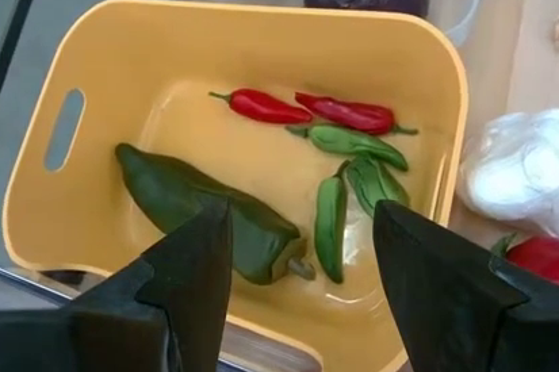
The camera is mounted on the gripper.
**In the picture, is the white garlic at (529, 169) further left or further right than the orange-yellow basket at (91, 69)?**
right

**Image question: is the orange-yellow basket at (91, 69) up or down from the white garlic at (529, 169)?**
up

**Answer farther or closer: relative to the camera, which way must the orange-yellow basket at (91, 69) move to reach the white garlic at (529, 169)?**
closer

